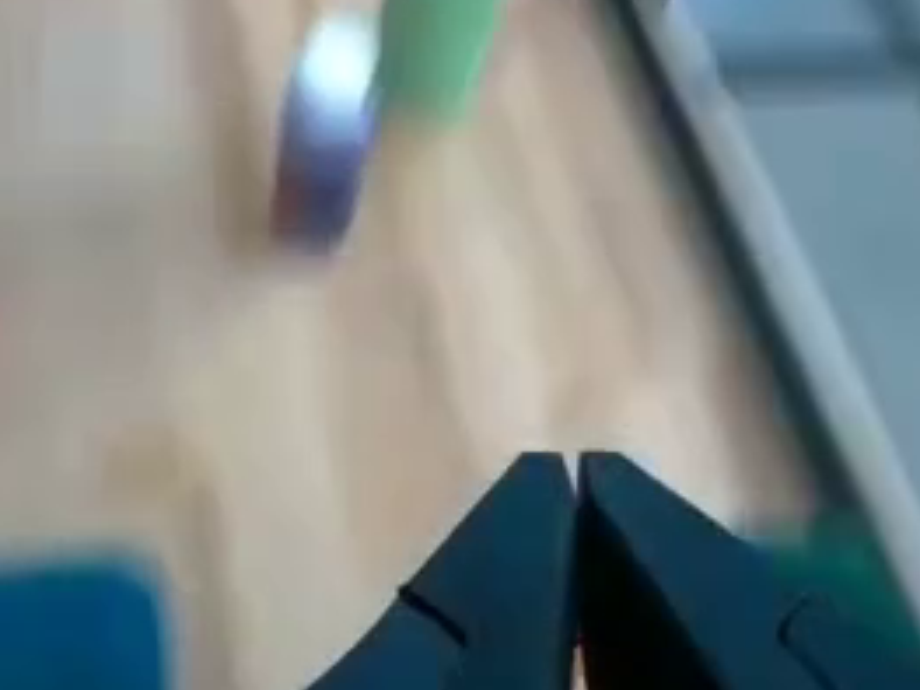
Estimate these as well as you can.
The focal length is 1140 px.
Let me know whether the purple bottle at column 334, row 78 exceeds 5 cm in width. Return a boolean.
false

